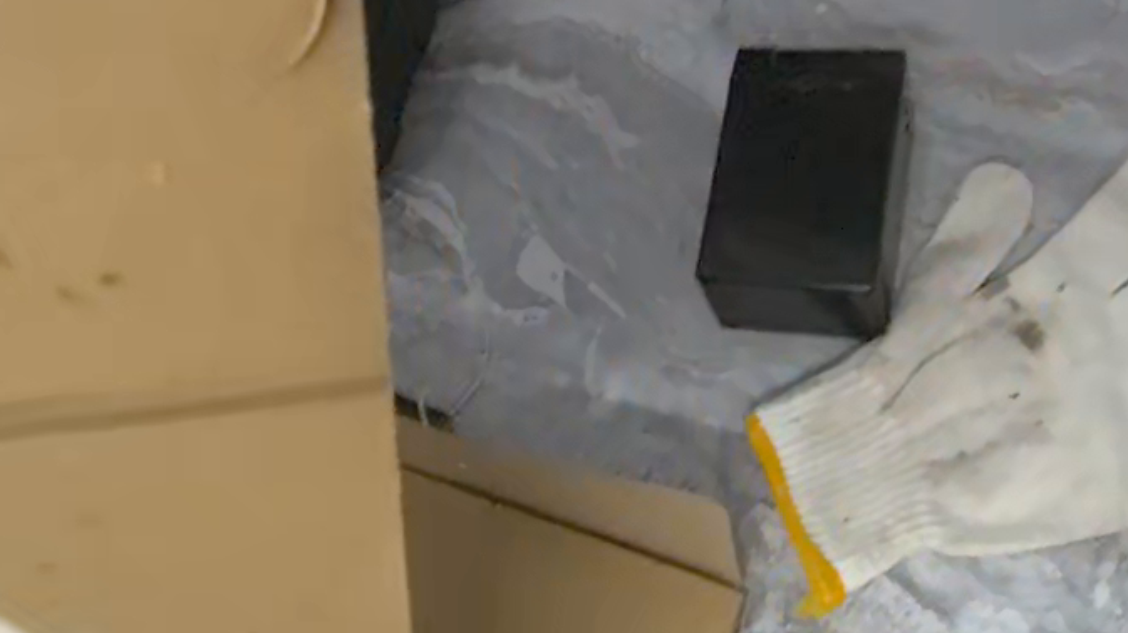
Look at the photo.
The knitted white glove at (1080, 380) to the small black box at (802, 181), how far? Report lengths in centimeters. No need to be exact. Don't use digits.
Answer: twelve centimetres
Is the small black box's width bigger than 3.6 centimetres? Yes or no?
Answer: yes
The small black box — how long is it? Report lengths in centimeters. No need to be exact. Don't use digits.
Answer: eleven centimetres
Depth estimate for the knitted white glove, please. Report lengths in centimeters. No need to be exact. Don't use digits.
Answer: forty-one centimetres
